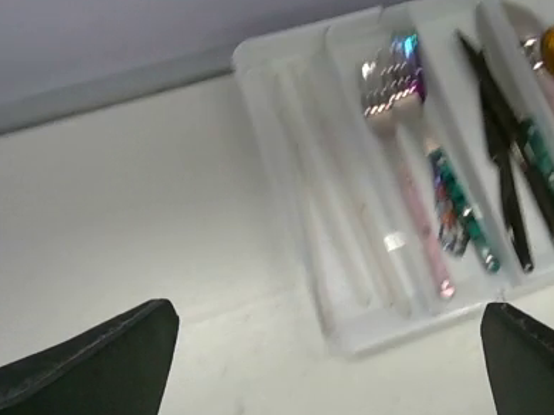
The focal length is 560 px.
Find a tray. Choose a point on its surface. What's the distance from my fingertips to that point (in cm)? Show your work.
Where the fingertips would meet: at (328, 312), depth ≈ 14.9 cm
Tray: at (352, 239), depth ≈ 47.1 cm
Forward = object depth − fingertip depth = 47.1 − 14.9 = 32.2 cm
Right of the fingertips ≈ 0.9 cm
Down from the fingertips ≈ -2.5 cm
Total distance = √(forward² + right² + down²) = √(32.2² + 0.9² + (-2.5)²) = 32.3 cm
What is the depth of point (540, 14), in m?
0.520
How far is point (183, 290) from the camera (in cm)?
45.7
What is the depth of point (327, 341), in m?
0.455
